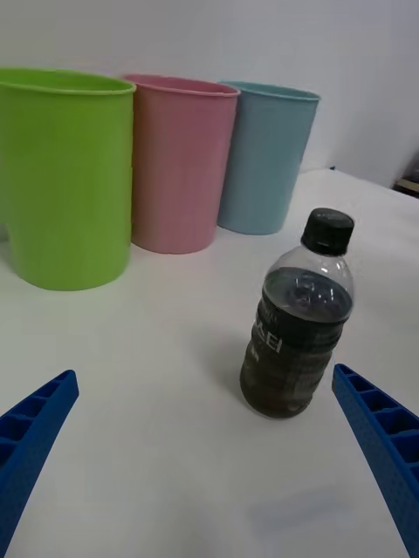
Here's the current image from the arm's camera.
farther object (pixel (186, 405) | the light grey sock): No light grey sock visible.
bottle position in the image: (300, 340)
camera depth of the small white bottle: No small white bottle in view.
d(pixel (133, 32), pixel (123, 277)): 0.339m.
